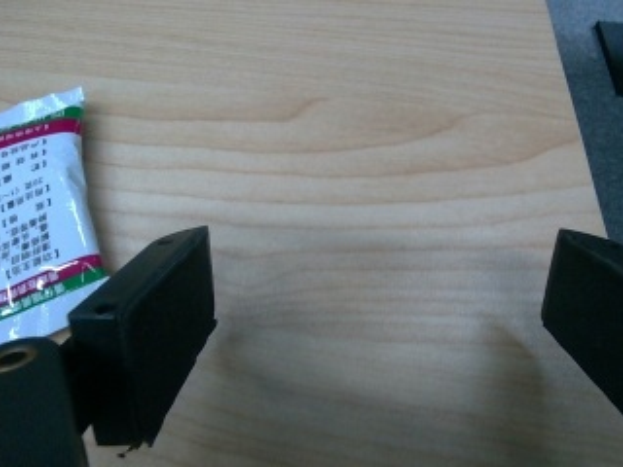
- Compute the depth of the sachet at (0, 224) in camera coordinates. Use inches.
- The depth of the sachet at (0, 224) is 4.6 in.
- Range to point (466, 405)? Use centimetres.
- Along the camera's viewing axis, point (466, 405) is 9.8 cm out.
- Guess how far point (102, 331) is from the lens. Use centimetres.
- From where the picture was taken, point (102, 331) is about 6.2 cm away.
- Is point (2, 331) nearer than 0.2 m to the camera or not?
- yes
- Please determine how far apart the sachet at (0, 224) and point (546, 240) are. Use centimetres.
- The direct distance between the sachet at (0, 224) and point (546, 240) works out to 15.2 cm.
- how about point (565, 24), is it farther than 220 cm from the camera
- no
